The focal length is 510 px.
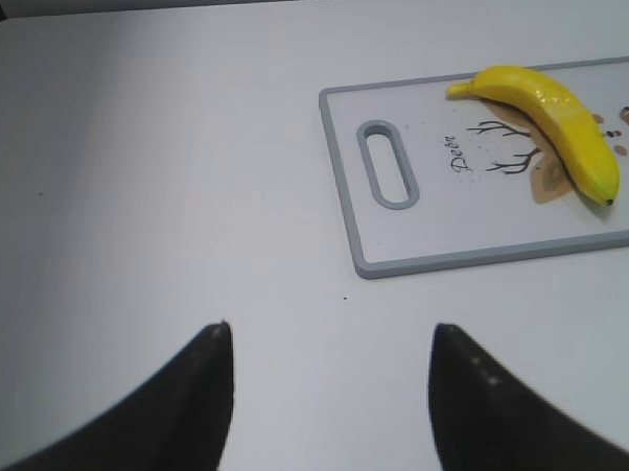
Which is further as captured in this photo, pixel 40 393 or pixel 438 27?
pixel 438 27

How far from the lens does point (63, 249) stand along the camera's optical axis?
43.5cm

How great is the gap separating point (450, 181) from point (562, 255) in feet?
0.37

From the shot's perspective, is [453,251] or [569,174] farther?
[569,174]

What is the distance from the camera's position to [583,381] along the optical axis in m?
0.35

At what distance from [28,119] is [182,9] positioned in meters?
0.25

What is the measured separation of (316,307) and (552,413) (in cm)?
31.5

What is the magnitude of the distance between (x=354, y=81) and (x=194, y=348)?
1.645ft

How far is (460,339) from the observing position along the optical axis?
108mm

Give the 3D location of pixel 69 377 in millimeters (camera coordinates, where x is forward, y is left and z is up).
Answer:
(365, 170, -99)

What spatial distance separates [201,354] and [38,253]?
0.39m

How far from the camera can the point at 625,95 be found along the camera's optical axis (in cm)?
53.2

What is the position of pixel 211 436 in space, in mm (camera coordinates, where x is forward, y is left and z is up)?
(103, 20, -39)

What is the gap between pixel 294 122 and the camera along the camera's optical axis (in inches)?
20.66

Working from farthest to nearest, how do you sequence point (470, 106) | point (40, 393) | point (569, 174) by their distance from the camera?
point (470, 106), point (569, 174), point (40, 393)

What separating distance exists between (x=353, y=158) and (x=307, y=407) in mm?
239

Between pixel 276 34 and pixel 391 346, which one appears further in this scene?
pixel 276 34

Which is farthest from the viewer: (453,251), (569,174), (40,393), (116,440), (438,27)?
(438,27)

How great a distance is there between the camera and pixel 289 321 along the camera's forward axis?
387 millimetres

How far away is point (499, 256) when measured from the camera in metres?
0.41

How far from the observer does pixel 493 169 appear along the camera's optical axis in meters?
0.47

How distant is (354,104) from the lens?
21.09 inches

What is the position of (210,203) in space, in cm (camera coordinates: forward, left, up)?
(46.1, 9.3, 2.9)
